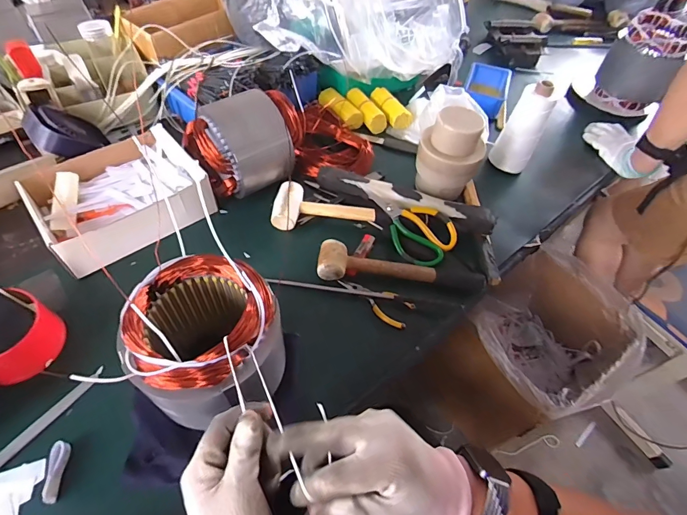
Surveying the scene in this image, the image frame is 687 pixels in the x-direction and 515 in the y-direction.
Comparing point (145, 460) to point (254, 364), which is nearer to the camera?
point (254, 364)

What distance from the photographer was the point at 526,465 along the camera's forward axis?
1.228 meters

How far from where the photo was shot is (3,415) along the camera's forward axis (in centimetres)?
47.7

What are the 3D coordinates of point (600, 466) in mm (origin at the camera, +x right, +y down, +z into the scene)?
(816, 666, 1228)

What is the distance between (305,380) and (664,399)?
1.422 m

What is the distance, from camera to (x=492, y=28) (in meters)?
1.175

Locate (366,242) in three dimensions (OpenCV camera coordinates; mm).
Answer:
(40, -26, 656)

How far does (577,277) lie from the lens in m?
1.068

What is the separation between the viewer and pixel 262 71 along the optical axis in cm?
73.5

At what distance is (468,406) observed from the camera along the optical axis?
1122mm

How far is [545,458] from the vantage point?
1234 millimetres

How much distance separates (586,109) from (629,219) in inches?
12.27

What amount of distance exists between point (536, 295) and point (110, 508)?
1.147 metres

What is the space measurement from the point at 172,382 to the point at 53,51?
792 millimetres

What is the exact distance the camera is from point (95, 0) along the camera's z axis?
1.107 metres

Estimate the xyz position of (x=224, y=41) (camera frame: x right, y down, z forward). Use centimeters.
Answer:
(-25.1, -45.9, 81.9)

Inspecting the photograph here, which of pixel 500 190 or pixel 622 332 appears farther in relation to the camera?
pixel 622 332

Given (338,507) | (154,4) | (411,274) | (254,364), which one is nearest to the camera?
(338,507)

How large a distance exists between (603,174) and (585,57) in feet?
2.185

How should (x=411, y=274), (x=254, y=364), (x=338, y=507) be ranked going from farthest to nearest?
(x=411, y=274) > (x=254, y=364) > (x=338, y=507)

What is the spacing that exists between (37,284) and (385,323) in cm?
53.0

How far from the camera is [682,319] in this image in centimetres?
99.1

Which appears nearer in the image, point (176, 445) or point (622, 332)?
point (176, 445)
